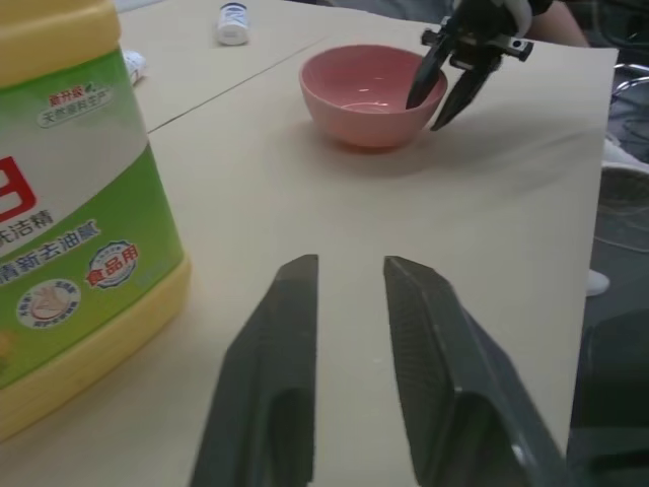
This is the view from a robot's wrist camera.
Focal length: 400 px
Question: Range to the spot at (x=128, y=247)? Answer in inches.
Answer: about 6.7 in

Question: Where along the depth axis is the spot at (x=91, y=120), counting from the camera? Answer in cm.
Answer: about 13.6 cm

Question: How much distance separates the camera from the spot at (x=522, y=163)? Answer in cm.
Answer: about 35.9 cm

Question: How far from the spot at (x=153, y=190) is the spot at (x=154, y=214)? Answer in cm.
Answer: about 1.2 cm

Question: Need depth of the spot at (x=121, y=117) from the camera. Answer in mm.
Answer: about 144 mm

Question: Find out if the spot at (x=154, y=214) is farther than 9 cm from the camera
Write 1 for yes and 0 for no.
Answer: 1

